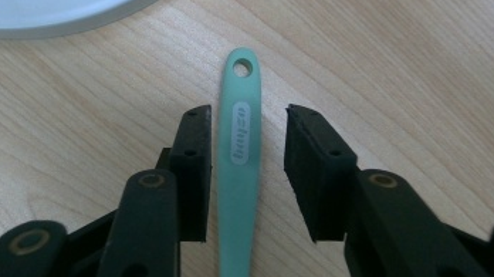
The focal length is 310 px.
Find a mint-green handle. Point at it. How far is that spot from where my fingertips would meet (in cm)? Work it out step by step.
Where the fingertips would meet: pixel (248, 128), depth ≈ 11.2 cm
Mint-green handle: pixel (240, 124), depth ≈ 12.7 cm
Ahead = object depth - fingertip depth = 12.7 - 11.2 = 1.5 cm
Right of the fingertips ≈ -0.2 cm
Down from the fingertips ≈ -0.1 cm
Total distance = √(ahead² + right² + down²) = √(1.5² + (-0.2)² + (-0.1)²) = 1.5 cm
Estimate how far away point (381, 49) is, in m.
0.14
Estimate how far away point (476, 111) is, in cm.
13.8
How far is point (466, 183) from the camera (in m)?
0.14
